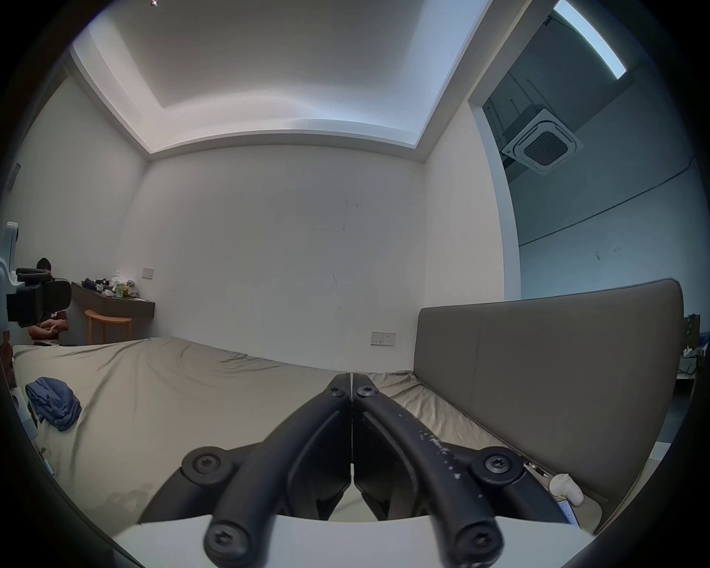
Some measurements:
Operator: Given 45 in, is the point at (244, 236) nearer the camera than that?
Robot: nope
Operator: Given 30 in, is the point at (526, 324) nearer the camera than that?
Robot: yep
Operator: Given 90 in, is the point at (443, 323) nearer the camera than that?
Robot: yep
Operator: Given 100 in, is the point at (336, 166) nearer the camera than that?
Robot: yep
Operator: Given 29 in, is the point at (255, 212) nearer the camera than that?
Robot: nope
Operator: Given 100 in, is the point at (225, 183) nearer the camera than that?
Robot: yep
